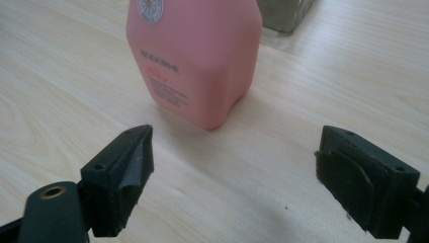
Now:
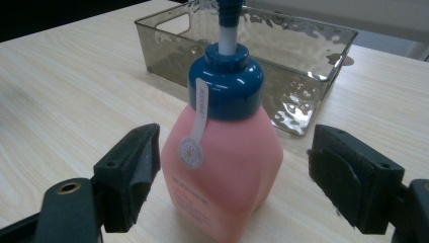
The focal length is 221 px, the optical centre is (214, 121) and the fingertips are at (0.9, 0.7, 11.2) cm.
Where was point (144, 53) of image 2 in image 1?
out of view
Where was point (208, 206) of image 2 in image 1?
[180, 72]
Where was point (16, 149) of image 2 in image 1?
out of view
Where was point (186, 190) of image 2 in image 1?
[156, 63]
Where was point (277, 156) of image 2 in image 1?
[254, 19]
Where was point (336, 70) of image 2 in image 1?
out of view
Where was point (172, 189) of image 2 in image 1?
[145, 73]
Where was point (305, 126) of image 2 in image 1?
[292, 21]
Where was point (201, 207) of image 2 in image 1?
[174, 79]
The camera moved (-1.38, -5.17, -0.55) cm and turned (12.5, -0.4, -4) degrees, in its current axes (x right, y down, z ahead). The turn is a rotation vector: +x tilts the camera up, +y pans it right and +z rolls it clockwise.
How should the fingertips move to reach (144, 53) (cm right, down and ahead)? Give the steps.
In image 1: out of view, so can't triangulate
Depth: about 32.9 cm
Right of the camera = (x - centre x) * depth / focal length = (144 - 214) * 32.9 / 221 = -10.4 cm
Down from the camera = (y - centre y) * depth / focal length = (53 - 121) * 32.9 / 221 = -10.1 cm
From the fingertips = (right, down, depth) - fingertips = (-10.4, -10.1, 32.9) - (0.9, 0.7, 11.2) = (-11.3, -10.8, 21.7) cm
Between the fingers? no
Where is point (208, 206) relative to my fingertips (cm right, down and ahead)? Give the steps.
In image 1: (180, 72)
Lens distortion: small
With the camera's turn undone = (180, 72) rotated by (-12.5, 0.4, 4) degrees = (184, 119)
Shift in y = 119 - 206 = -87 px
Pixels from centre = 119 - 121 = -2 px
Depth = (focal length * move down - pixels from centre * move ahead) / shift = (221 * (-5.17) - (-2) * (-0.55)) / (-87) = (-1142.57 - 1.1) / (-87) = -1143.67 / (-87) = 13.1 cm
Right of the camera = (x - centre x) * depth / focal length = (208 - 214) * 13.1 / 221 = -0.4 cm
Down from the camera = (y - centre y) * depth / focal length = (206 - 121) * 13.1 / 221 = 5.0 cm
From the fingertips = (right, down, depth) - fingertips = (-0.4, 5.0, 13.1) - (0.9, 0.7, 11.2) = (-1.3, 4.3, 1.9) cm
Between the fingers? no
